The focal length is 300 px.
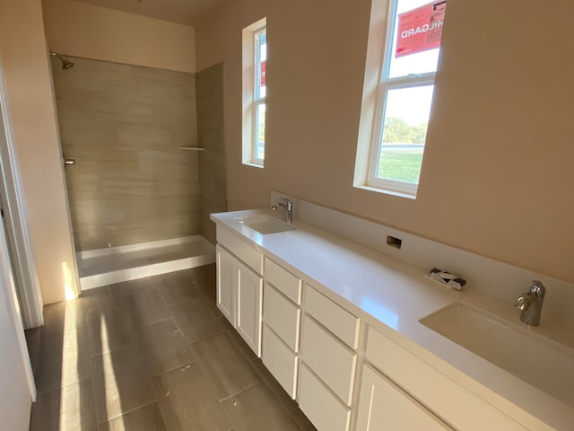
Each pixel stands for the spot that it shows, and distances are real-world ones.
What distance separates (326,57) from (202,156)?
2.34 m

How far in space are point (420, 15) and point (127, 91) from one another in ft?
10.0

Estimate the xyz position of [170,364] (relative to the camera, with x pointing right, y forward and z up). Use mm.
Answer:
(-767, 2014, -981)

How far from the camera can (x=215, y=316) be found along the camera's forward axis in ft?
8.37

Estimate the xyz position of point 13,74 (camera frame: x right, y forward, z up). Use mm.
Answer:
(-1972, 2193, 1016)

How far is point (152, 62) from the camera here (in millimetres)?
3414

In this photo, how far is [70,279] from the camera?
2.71m

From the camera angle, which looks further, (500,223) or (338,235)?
(338,235)

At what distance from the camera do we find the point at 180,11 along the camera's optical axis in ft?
10.1

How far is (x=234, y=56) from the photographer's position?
2.87m

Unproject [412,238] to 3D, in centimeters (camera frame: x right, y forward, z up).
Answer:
(63, 153, -11)

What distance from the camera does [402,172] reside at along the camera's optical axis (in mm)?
1689

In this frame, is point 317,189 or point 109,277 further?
point 109,277

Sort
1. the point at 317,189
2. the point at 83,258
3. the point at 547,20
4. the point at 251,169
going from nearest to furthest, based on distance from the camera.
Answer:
the point at 547,20 < the point at 317,189 < the point at 251,169 < the point at 83,258

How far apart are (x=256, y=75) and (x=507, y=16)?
2.09 m

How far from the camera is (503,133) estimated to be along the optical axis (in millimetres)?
1184

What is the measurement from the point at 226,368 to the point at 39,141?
221 cm

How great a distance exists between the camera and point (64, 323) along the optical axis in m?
2.39

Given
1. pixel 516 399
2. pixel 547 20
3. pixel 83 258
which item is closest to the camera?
pixel 516 399

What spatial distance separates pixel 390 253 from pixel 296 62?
1.45 meters

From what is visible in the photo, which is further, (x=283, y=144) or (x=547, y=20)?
(x=283, y=144)

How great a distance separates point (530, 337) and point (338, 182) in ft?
3.93

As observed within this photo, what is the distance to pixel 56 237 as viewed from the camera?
2.58 meters
